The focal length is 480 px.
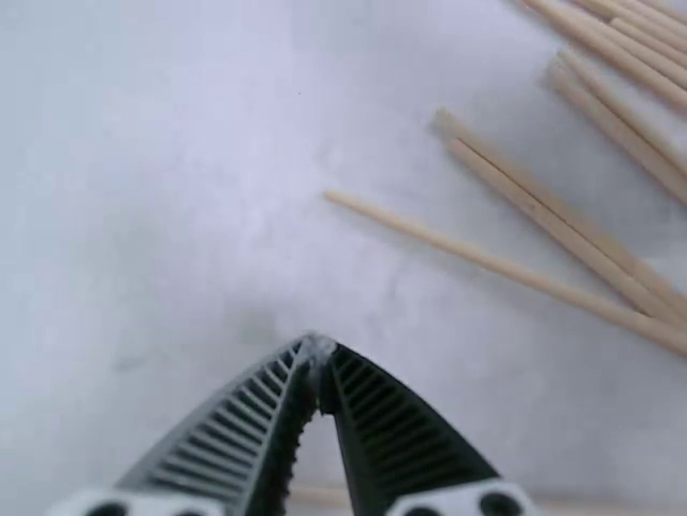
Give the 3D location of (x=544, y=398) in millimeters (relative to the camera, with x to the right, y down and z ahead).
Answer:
(60, 41, 145)

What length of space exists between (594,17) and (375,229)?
0.13 m

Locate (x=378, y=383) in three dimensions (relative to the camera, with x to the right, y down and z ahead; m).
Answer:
(0.008, 0.028, 0.111)

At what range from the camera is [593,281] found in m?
0.15

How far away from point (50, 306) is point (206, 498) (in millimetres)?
135

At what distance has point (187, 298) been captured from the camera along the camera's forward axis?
173 millimetres

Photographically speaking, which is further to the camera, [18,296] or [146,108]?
[146,108]

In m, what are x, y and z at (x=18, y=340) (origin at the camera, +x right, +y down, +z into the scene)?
(-0.117, 0.029, 0.175)

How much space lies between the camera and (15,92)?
227 millimetres

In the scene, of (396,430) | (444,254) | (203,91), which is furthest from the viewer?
(203,91)

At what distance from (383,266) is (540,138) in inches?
2.96

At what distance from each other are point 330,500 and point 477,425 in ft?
0.16

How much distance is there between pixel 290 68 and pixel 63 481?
6.87 inches

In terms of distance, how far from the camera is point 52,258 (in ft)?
0.61

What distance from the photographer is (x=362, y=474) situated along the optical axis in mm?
86

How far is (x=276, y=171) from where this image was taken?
18.9 cm

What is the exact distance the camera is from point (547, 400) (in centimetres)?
14.4

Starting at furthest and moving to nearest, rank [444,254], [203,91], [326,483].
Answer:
1. [203,91]
2. [444,254]
3. [326,483]

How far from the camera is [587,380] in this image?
0.14m

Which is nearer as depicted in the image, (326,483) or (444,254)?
(326,483)

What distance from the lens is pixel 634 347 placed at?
146mm

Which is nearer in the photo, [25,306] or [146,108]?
[25,306]
